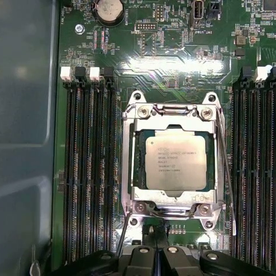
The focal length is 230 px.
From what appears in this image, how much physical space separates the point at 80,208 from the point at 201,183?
0.301ft

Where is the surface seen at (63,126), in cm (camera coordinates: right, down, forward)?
(-5.7, -0.9, 17.4)

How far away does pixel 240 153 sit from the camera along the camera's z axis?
0.550 ft

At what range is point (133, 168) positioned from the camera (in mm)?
171

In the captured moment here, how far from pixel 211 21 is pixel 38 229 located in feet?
0.670

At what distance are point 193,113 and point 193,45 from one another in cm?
5.4

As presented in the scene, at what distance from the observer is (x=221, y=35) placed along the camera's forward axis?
0.174 metres

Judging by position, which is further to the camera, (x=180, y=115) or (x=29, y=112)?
(x=180, y=115)

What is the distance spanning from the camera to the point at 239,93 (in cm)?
16.8

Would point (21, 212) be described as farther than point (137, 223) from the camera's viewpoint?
No

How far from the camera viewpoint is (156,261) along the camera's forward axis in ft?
0.343

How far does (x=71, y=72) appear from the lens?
16.2 centimetres

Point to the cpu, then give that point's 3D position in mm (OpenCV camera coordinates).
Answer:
(177, 160), at (29, 16, 163)

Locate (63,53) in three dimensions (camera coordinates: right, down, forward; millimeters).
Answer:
(-59, -66, 179)

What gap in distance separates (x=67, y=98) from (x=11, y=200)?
0.081 meters

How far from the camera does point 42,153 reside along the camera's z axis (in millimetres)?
163

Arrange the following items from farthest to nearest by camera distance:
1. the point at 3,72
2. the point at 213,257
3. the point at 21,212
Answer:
1. the point at 21,212
2. the point at 3,72
3. the point at 213,257

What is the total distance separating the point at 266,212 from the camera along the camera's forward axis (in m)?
0.164
